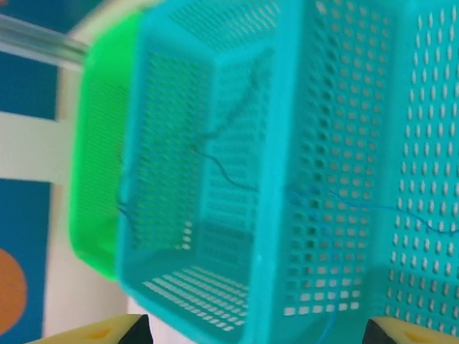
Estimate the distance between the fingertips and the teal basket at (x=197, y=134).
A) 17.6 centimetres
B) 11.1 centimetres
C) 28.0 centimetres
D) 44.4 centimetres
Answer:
D
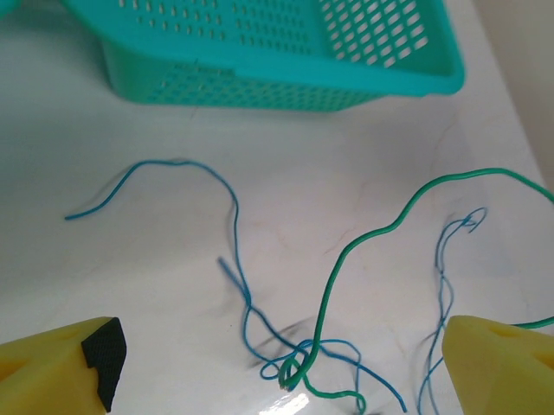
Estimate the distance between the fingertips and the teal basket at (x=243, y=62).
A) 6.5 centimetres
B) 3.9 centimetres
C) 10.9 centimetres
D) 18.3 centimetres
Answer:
C
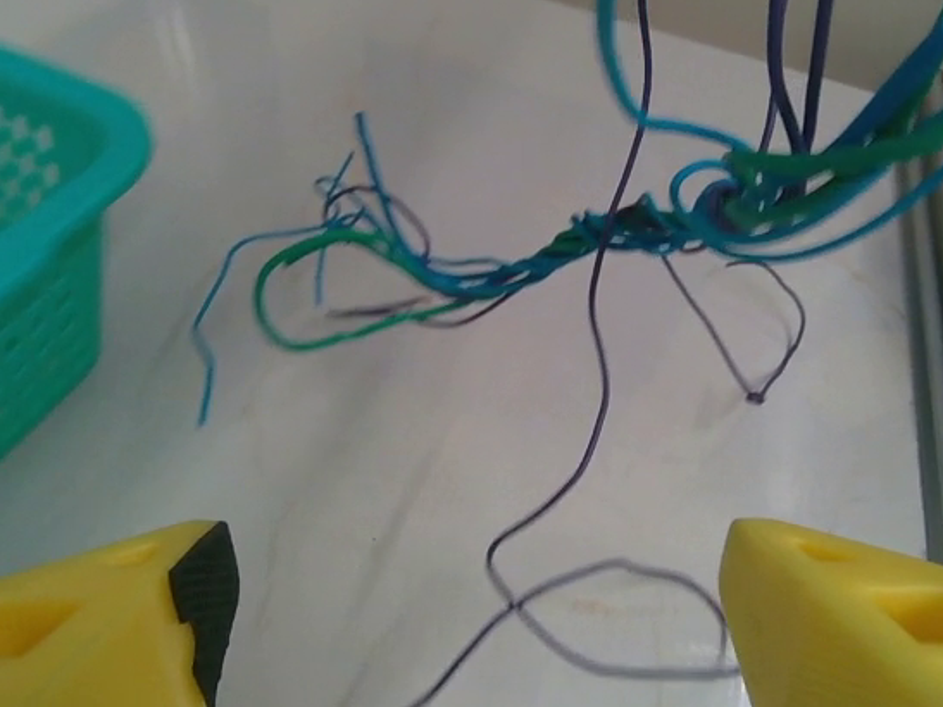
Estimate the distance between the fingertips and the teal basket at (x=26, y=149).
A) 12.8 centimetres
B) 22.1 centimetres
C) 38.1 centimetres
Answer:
B
